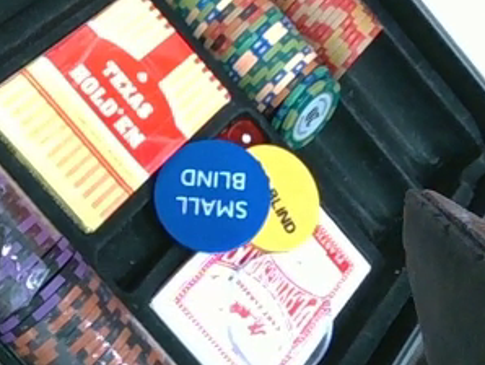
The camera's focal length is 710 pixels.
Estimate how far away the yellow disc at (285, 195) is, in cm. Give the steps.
Real size ≈ 4.6 cm
Endpoints: (283, 147), (288, 250)
Size in pixels = √((288 − 283)² + (250 − 147)²) = 103 px
Distance from the camera = focal length × real size ÷ size in pixels = 710 × 4.6 ÷ 103 = 31.7 cm
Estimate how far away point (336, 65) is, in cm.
34.3
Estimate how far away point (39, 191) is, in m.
0.27
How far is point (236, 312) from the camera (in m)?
0.28
